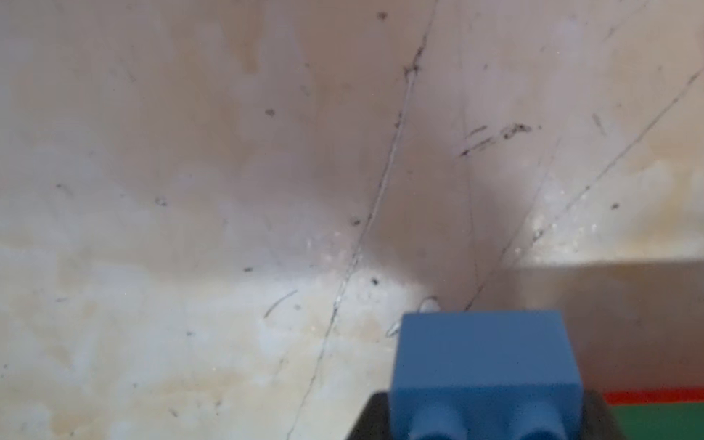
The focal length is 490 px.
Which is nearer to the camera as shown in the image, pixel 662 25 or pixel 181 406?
pixel 662 25

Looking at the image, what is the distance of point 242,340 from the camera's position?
0.134 meters

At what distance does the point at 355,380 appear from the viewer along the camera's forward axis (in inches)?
5.34

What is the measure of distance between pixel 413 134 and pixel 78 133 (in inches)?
2.62

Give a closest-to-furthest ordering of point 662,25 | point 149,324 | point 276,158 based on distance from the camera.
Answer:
point 662,25 → point 276,158 → point 149,324

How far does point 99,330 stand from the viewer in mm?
137

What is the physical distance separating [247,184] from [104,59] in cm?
3.4

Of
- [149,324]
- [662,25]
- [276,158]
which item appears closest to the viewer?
[662,25]

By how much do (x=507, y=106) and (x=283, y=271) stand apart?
0.063m

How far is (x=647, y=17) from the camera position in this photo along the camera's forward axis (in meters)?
0.084

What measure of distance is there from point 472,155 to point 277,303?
0.187 ft

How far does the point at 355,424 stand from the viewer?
9.2 centimetres

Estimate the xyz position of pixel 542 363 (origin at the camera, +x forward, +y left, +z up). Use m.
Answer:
(0.086, -0.034, -0.024)

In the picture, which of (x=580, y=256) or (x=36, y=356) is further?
(x=36, y=356)

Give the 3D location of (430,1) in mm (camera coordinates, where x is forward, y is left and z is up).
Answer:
(91, -15, 40)

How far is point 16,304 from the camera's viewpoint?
0.135 m

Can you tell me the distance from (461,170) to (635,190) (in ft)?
0.135

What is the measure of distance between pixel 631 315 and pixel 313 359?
0.266ft

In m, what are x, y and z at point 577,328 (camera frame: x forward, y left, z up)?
(0.120, -0.058, -0.027)

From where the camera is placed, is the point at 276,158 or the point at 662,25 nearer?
the point at 662,25

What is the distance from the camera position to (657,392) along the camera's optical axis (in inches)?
4.96

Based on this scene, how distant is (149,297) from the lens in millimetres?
131

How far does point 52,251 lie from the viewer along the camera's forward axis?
0.419 feet
